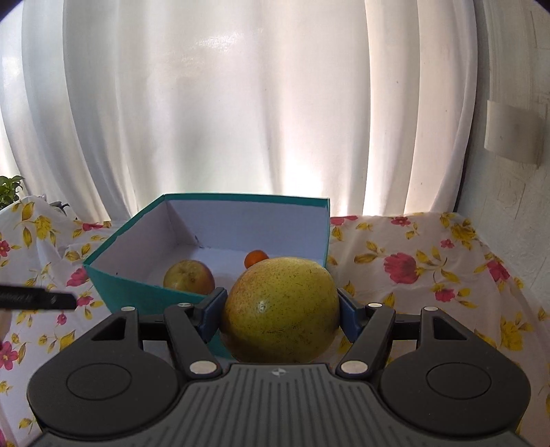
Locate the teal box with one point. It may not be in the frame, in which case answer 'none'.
(137, 292)
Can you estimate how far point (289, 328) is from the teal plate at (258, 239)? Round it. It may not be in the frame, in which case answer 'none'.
none
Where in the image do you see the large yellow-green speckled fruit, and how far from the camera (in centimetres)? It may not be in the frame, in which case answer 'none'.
(282, 309), 10 cm
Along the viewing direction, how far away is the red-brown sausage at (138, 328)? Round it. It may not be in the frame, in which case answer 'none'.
none
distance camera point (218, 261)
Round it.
42 cm.
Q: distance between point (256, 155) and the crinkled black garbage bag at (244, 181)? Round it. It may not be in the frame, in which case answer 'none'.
none
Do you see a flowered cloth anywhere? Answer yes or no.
Yes.
